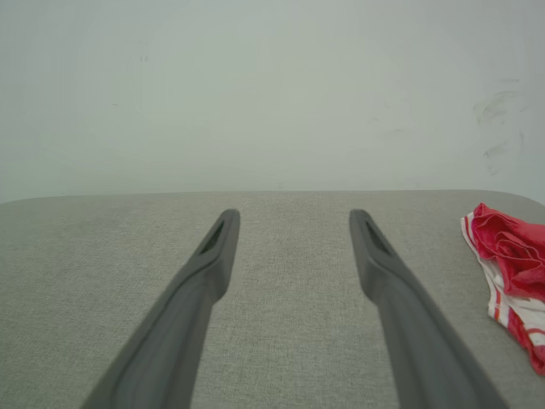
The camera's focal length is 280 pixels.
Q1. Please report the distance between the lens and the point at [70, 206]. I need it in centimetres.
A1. I'd say 54.7 cm.

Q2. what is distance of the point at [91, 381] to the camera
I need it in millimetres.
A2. Its depth is about 216 mm.

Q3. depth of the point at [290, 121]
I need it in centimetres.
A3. 60.9 cm from the camera.

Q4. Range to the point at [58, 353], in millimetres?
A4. I'd say 240 mm.

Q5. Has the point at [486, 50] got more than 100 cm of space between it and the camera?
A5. no

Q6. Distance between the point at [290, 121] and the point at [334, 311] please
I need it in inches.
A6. About 18.1 in.

